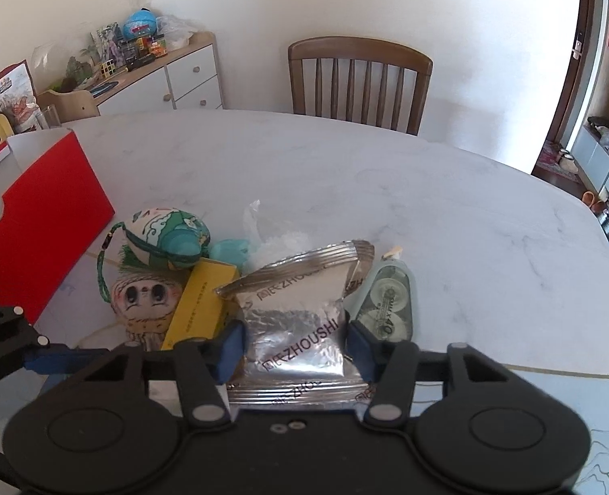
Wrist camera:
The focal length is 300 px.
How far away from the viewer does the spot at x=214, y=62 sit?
I'd estimate 94.9cm.
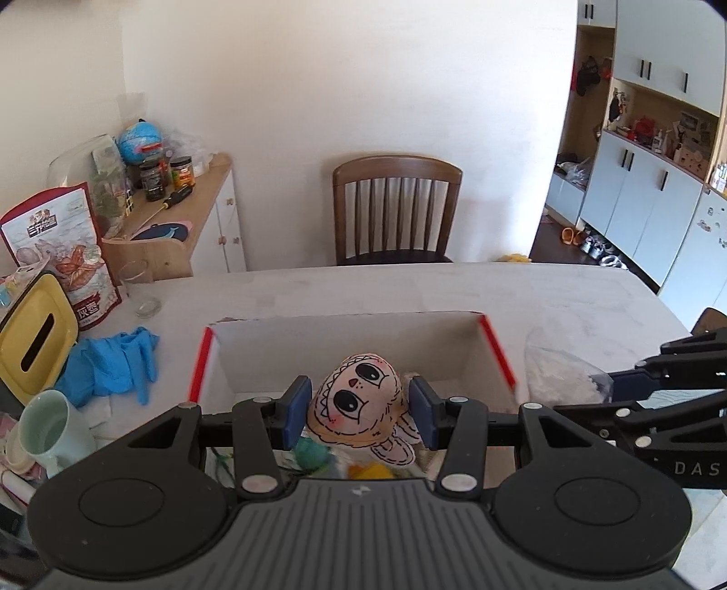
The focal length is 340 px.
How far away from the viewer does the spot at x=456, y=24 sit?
I'd estimate 81.4cm.
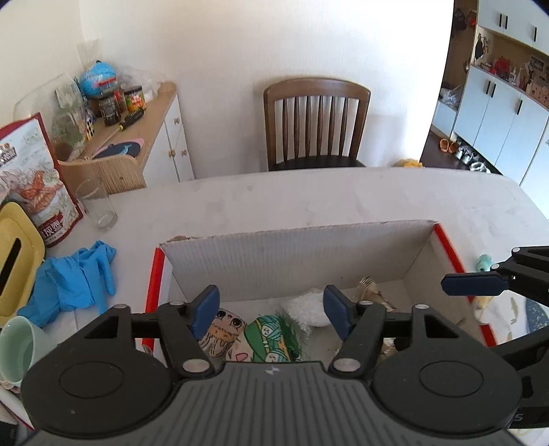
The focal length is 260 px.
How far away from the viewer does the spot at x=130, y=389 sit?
I'd estimate 4.6cm.
